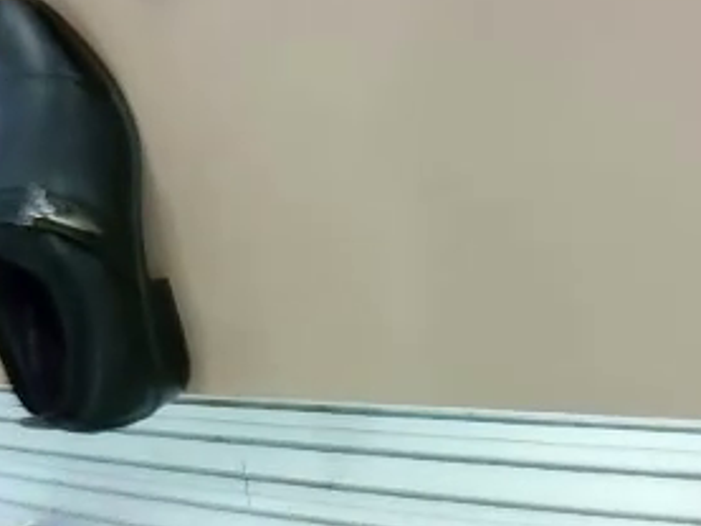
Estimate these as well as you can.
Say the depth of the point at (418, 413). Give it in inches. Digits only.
24.5
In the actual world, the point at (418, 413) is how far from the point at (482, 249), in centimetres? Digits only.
22.0
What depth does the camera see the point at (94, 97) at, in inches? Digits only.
20.1
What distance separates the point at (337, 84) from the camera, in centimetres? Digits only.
45.7
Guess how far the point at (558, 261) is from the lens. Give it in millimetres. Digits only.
415
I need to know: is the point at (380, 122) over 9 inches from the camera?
Yes.
